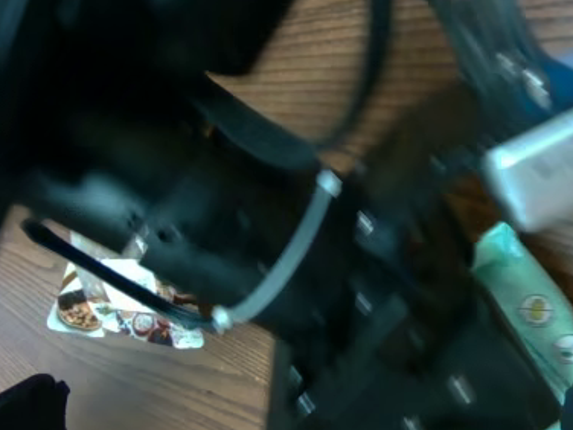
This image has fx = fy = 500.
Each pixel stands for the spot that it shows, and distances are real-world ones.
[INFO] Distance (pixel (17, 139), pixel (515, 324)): 0.183 metres
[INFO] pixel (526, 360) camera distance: 0.143 metres
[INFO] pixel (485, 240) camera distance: 0.211 metres
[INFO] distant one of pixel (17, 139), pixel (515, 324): pixel (515, 324)
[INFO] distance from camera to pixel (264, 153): 0.140 metres
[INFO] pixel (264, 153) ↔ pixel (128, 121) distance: 0.036 metres
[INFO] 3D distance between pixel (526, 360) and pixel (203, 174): 0.110 metres
